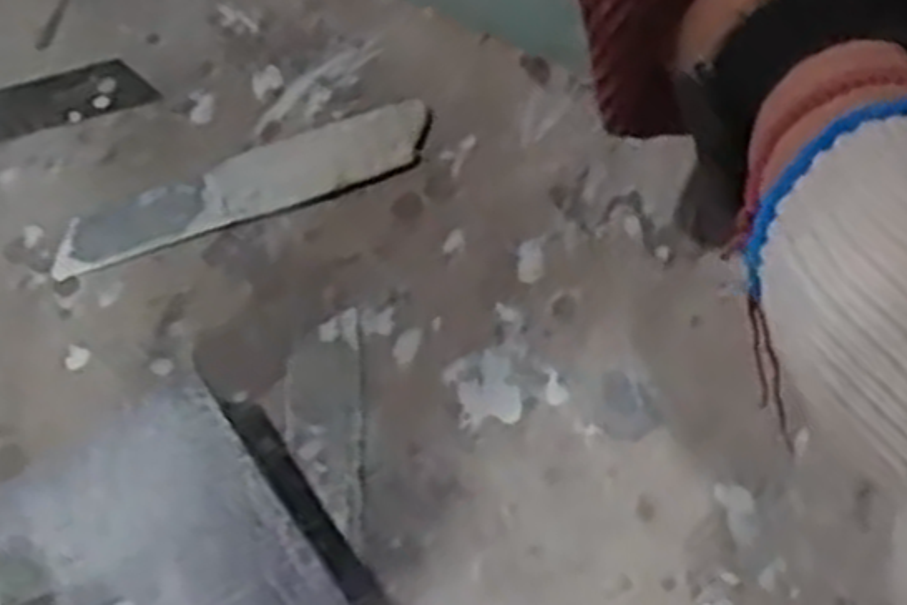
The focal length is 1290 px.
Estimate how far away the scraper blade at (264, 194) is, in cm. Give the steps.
Edges: (58, 251), (427, 128)
Physical size ~ 10.5 cm
Size in pixels = sqrt((427 - 58)**2 + (251 - 128)**2) = 389 px
Distance from the camera = focal length * physical size / size in pixels = 1290 * 10.5 / 389 = 34.8 cm
